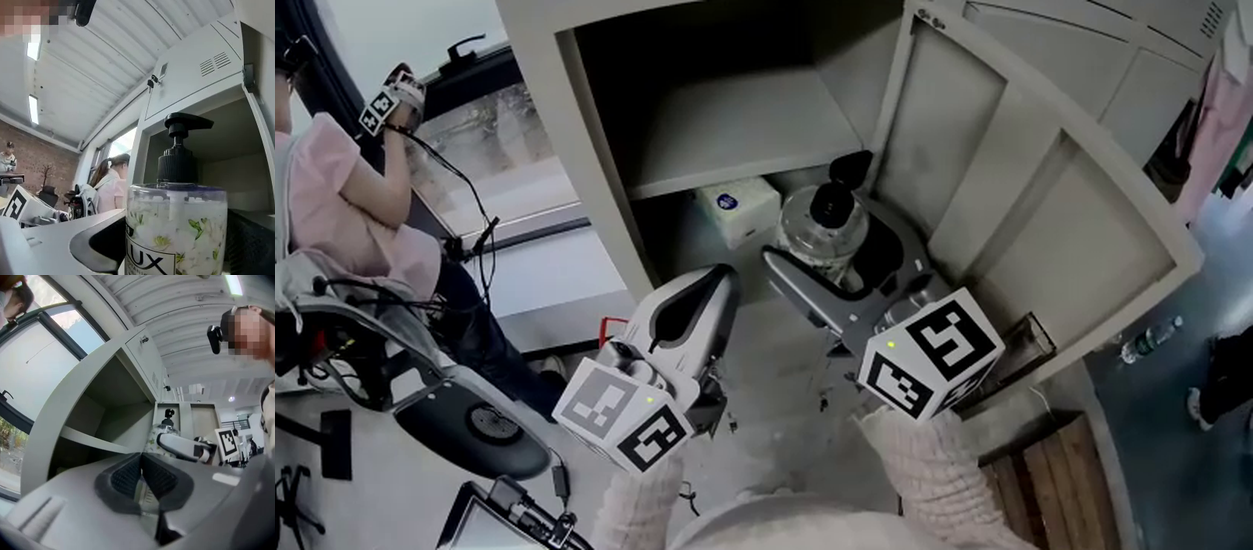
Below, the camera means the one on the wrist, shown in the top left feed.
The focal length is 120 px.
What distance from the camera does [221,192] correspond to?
6.1 cm

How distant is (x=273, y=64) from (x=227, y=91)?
105 millimetres

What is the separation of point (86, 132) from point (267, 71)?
398.3 centimetres

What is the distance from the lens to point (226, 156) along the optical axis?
0.378 m

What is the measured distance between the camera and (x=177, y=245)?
0.169 feet

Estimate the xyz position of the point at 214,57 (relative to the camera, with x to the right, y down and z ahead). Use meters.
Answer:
(0.157, -0.189, 0.202)

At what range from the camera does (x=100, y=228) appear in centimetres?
6.8

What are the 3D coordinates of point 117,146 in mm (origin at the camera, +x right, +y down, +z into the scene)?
(-438, 205, 2734)

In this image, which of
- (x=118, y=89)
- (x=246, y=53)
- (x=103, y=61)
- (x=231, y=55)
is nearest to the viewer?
(x=246, y=53)

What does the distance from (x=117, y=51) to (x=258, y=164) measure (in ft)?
6.062

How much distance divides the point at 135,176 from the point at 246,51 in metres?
0.281

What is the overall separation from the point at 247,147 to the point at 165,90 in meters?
0.343

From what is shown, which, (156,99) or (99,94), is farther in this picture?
(99,94)

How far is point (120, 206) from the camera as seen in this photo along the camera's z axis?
0.737 meters

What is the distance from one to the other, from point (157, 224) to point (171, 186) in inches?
1.05

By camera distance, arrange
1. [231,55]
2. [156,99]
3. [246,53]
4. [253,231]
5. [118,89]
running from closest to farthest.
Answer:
1. [253,231]
2. [246,53]
3. [231,55]
4. [156,99]
5. [118,89]

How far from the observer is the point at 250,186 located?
0.925 ft

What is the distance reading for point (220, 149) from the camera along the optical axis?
13.56 inches

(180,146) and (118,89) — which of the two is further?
(118,89)

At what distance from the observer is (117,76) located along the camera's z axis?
1.812m

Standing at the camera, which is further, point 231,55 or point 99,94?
point 99,94

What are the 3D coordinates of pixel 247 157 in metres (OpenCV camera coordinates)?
(0.438, 0.073, 0.335)

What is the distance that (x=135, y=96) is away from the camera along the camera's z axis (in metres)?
1.934
